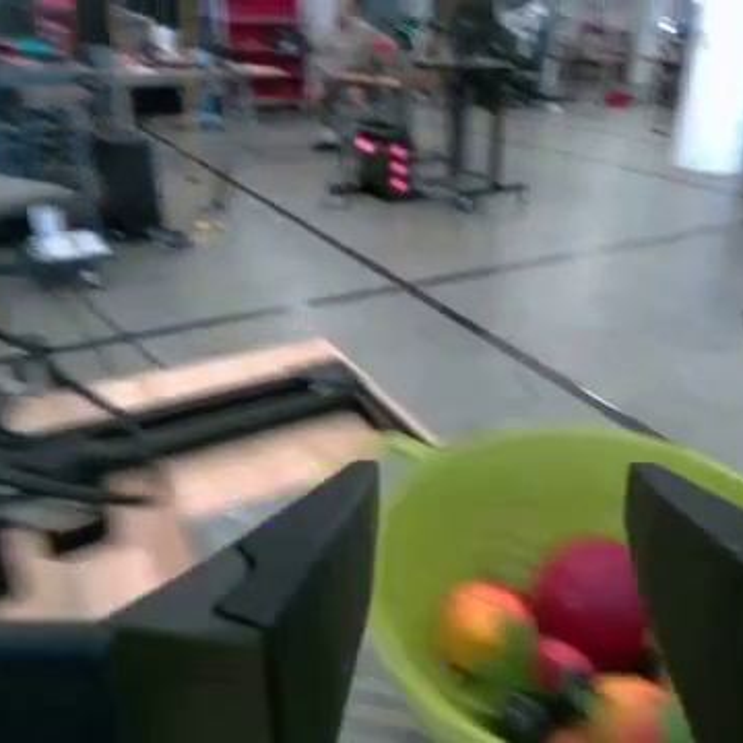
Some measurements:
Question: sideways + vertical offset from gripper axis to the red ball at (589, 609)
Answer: Right 42 mm / down 103 mm.

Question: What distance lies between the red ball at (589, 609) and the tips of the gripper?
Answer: 145 mm.

